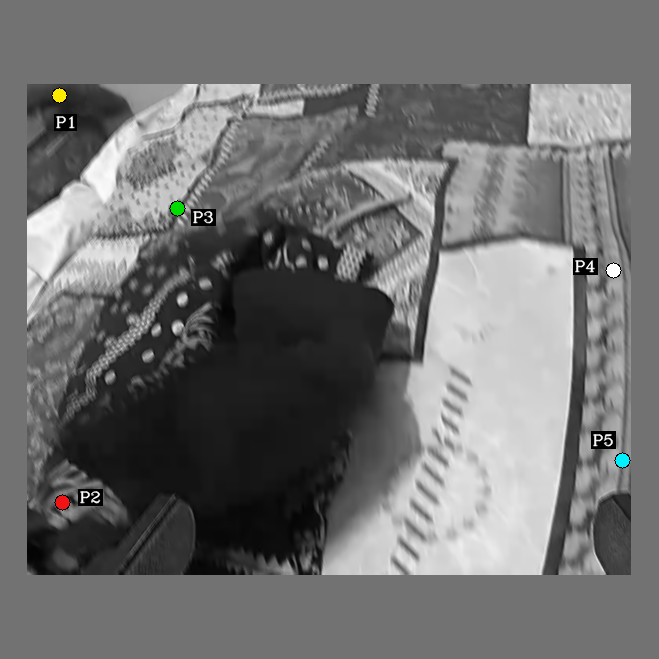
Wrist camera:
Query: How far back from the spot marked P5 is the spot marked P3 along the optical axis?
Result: 15.7 inches.
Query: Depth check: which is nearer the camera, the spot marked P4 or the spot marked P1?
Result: Looks like the spot marked P4.
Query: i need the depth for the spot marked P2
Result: That's 8.0 inches.
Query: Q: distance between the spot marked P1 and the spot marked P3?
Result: 50.3 inches or so.
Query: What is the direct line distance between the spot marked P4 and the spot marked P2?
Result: Roughly 12.6 inches in a straight line.
